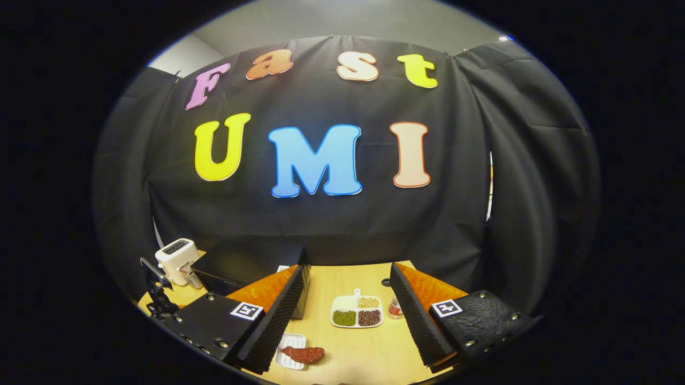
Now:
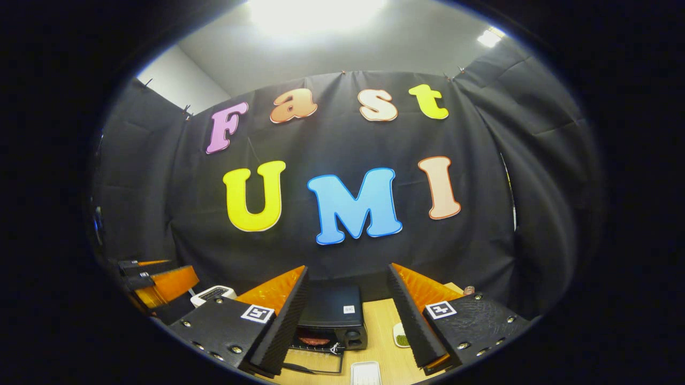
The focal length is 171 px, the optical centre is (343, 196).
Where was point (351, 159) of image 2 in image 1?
[317, 114]
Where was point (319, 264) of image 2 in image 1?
[272, 218]
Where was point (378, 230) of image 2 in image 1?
[335, 188]
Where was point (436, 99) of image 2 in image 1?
[427, 70]
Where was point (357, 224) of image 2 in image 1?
[314, 179]
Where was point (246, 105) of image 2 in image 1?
[228, 65]
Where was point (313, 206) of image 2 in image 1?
[272, 157]
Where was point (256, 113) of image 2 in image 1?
[235, 72]
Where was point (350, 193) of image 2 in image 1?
[310, 147]
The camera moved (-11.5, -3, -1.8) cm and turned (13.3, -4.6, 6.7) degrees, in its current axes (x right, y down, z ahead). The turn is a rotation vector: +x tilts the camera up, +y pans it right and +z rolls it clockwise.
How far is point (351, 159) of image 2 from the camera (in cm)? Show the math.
In image 1: (317, 114)
Lens distortion: too large to triangulate
Depth by eye ≈ 67.4 cm
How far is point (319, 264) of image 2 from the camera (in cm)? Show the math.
In image 1: (272, 218)
Lens distortion: too large to triangulate
Depth by eye ≈ 62.7 cm
